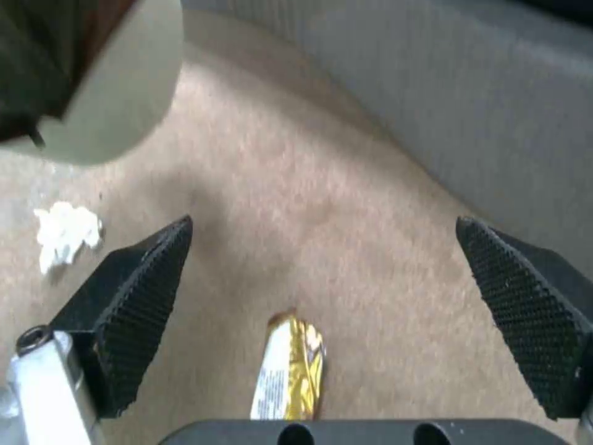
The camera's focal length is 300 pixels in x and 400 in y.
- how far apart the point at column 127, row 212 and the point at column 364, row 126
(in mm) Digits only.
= 401
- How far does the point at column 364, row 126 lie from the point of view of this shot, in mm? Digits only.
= 515
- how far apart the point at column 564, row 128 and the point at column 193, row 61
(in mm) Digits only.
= 670
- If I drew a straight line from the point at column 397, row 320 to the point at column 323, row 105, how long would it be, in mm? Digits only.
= 324
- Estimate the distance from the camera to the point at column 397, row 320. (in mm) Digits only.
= 355
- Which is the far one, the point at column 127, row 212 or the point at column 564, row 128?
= point at column 127, row 212
